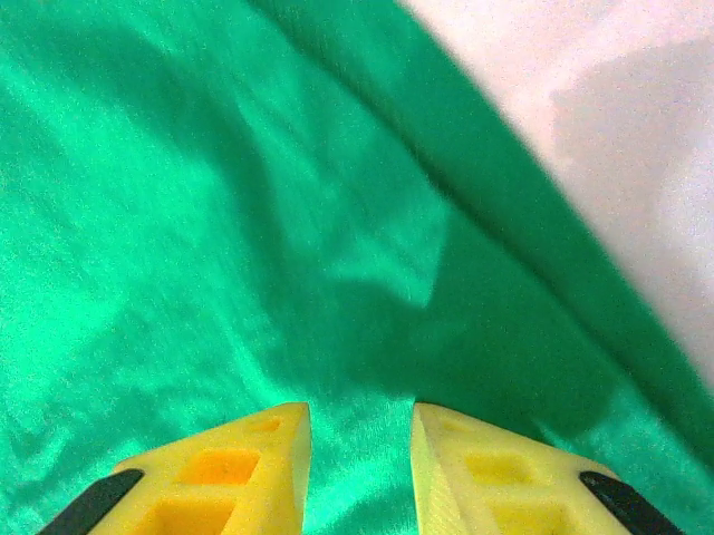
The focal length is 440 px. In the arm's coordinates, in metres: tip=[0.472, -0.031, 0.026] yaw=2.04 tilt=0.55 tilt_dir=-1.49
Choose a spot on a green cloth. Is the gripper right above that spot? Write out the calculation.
Green cloth: pixel (266, 203)
Where the gripper would land: (379, 404)
Gap right in the image ≈ -0.028 m
Gap up in the image ≈ 0.046 m
Image right, in the arm's axes = (cos(yaw), sin(yaw)) = (cos(2.04), sin(2.04)) = (-0.452, 0.892)
Image up, in the arm's axes = (-sin(yaw), cos(yaw)) = (-0.892, -0.452)
Move = gap right * image right + gap up * image up = -0.028 * (-0.452, 0.892) + 0.046 * (-0.892, -0.452) = (-0.028, -0.046) m
Goal = tip + move = (0.472, -0.031) + (-0.028, -0.046) = (0.444, -0.077) m
Length of the move = sqrt((-0.028)^2 + (-0.046)^2) = 0.054 m
Lined up (within 0.02 m)? 0.054 >= 0.02, so no
